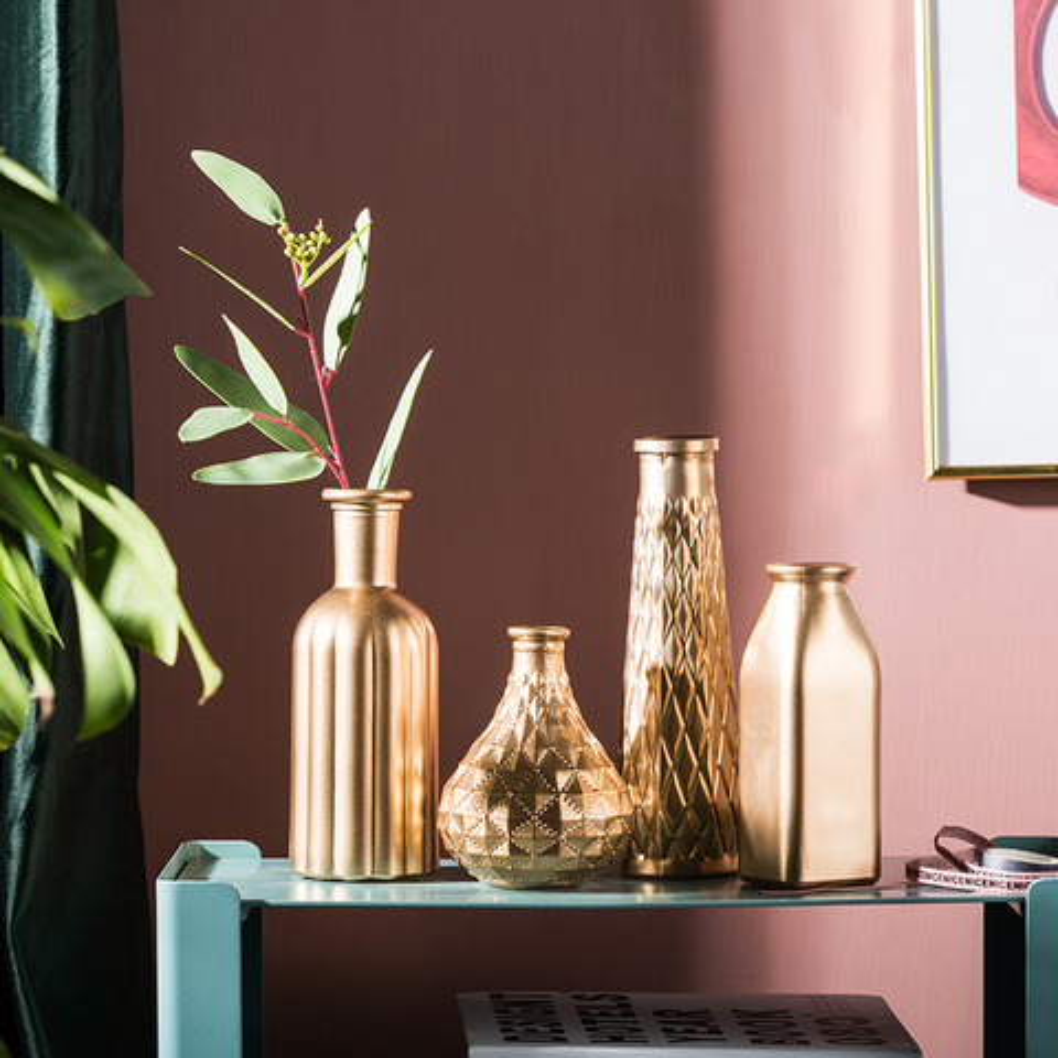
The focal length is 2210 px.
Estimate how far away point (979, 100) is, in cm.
122.1
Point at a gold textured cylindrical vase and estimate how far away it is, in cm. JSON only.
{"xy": [679, 671], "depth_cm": 107.0}
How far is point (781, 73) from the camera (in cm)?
123.6
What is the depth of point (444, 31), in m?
1.231
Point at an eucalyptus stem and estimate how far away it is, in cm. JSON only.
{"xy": [320, 380], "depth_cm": 108.1}
